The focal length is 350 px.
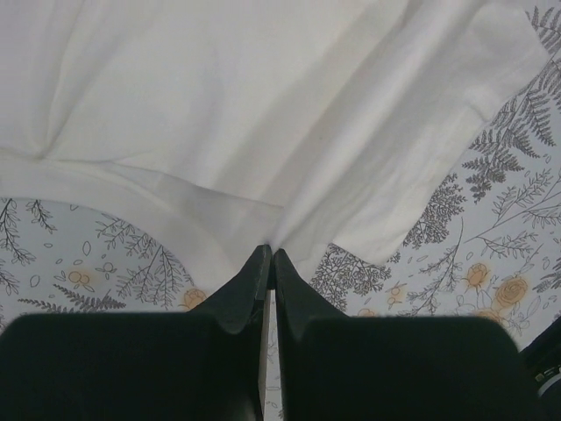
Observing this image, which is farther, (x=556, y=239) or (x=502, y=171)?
(x=556, y=239)

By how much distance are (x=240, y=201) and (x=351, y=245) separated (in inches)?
3.37

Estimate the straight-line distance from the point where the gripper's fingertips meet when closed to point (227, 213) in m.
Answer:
0.089

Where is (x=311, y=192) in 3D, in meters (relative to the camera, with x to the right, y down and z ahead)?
(0.022, -0.012, 0.198)

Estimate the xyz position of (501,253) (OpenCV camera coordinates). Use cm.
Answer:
(17.9, 3.2, 26.7)

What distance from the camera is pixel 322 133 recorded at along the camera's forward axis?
8.52 inches

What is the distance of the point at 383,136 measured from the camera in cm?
21.3

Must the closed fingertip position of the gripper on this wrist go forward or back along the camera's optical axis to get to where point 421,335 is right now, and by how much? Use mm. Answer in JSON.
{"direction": "back", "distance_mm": 117}

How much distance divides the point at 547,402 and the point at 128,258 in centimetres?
36.4

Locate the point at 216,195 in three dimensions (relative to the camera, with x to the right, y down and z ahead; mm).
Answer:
(-38, -12, 226)

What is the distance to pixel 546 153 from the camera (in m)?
0.241

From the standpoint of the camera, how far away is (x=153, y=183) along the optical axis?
219 mm

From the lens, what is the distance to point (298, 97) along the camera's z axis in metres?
0.209

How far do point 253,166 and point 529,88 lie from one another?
18.8 cm

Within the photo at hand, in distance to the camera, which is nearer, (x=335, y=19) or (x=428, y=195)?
(x=335, y=19)

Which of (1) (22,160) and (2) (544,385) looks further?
(2) (544,385)

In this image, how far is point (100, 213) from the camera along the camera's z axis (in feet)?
0.729

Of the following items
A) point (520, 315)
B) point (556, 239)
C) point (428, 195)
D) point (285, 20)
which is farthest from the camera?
point (520, 315)

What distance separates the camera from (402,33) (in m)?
0.199

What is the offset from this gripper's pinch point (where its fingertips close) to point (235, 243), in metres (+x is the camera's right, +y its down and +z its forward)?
(-0.025, 0.003, 0.091)

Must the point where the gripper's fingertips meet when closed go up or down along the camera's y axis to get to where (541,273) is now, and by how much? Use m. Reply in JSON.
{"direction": "down", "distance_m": 0.031}

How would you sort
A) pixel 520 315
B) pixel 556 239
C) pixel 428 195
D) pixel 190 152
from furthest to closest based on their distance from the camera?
pixel 520 315, pixel 556 239, pixel 428 195, pixel 190 152

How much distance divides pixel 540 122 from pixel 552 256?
113 millimetres

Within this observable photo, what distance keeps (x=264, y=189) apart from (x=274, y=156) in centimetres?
2.2

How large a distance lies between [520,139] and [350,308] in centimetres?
17.1

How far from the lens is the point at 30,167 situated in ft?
0.680

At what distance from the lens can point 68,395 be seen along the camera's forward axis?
0.096ft
